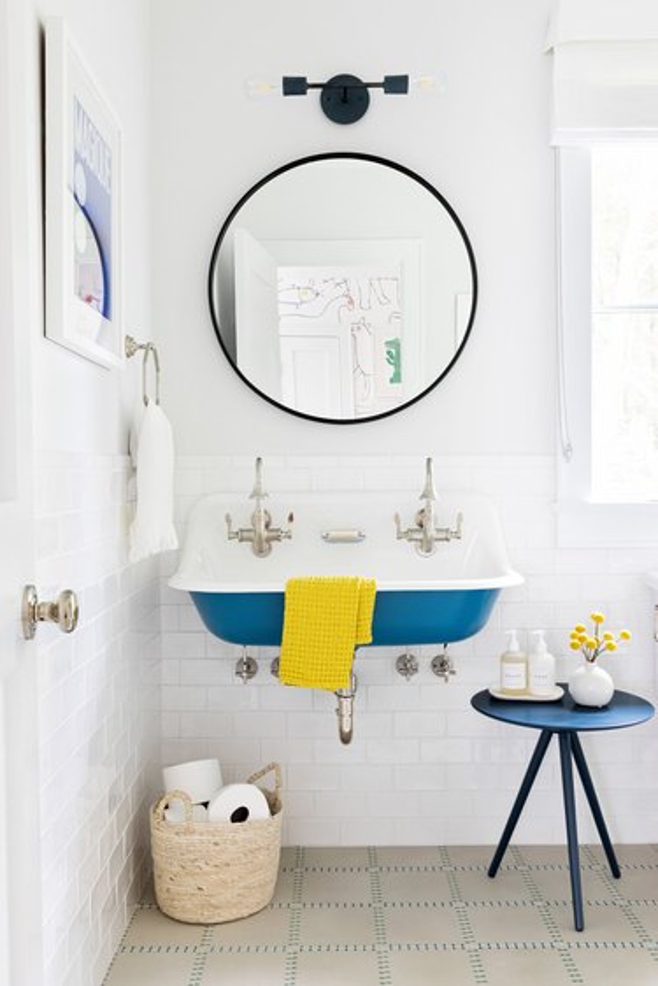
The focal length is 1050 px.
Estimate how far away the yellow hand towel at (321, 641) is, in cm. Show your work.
Opposite edges: (333, 576), (333, 693)
Actual span ≈ 29.3 cm
Span in the image = 693 − 576 = 117 px
Depth = focal length × actual span / span in the image = 1050 × 29.3 / 117 = 262.9 cm
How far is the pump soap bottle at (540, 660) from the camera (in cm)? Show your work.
Opposite edges: (541, 630), (541, 698)
Actual span ≈ 18.6 cm
Span in the image = 698 − 630 = 68 px
Depth = focal length × actual span / span in the image = 1050 × 18.6 / 68 = 287.2 cm
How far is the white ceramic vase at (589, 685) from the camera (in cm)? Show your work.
Opposite edges: (595, 661), (595, 709)
Actual span ≈ 12.4 cm
Span in the image = 709 − 661 = 48 px
Depth = focal length × actual span / span in the image = 1050 × 12.4 / 48 = 271.2 cm
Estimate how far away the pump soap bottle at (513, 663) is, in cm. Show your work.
Opposite edges: (513, 631), (513, 696)
Actual span ≈ 17.8 cm
Span in the image = 696 − 631 = 65 px
Depth = focal length × actual span / span in the image = 1050 × 17.8 / 65 = 287.5 cm
